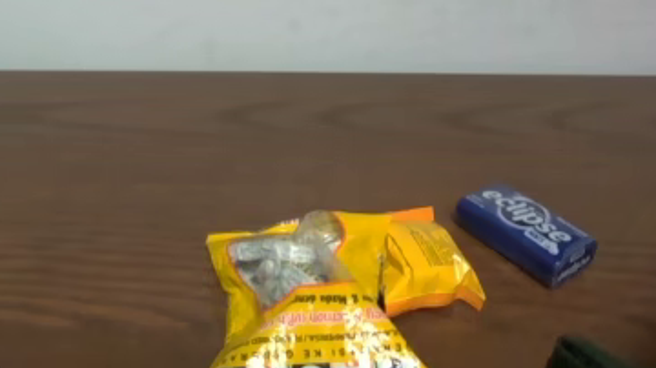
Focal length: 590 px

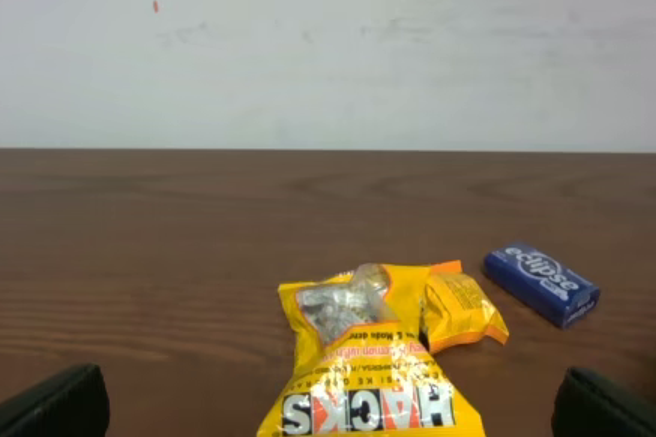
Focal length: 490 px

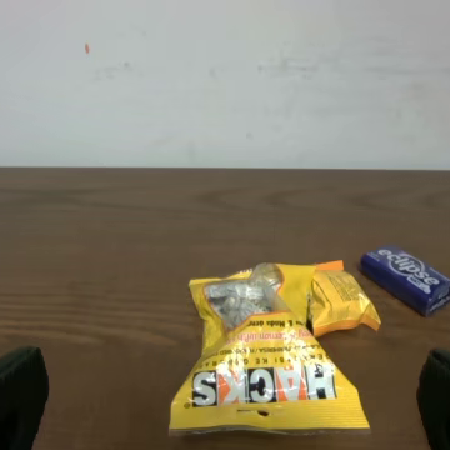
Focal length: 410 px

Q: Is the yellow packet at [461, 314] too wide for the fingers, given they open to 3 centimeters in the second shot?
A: yes
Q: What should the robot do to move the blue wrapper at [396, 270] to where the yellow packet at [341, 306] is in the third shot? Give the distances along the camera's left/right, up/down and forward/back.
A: 6.1 centimeters left, then 2.4 centimeters down, then 4.2 centimeters back
